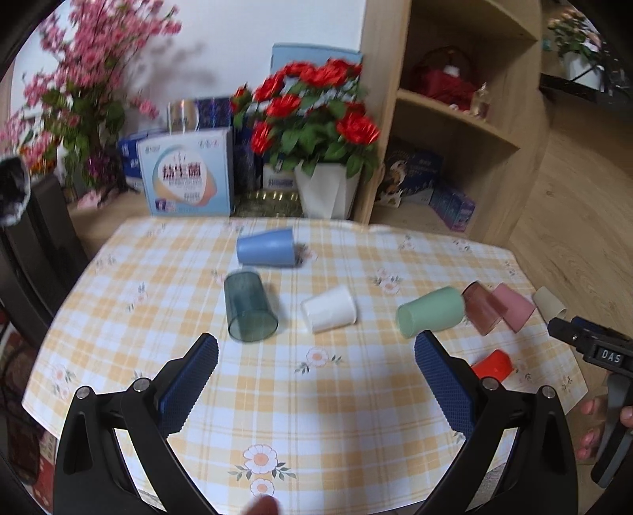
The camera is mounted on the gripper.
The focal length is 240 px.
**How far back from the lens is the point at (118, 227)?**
Somewhere near 22.6 inches.

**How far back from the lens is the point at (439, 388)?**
Somewhere near 3.2 inches.

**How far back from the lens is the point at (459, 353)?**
Somewhere near 13.8 inches.

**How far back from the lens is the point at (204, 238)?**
Somewhere near 20.5 inches.

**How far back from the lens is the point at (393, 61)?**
Somewhere near 13.7 inches.

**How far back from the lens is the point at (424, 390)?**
Somewhere near 11.7 inches.

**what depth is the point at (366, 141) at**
Looks like 16.0 inches.

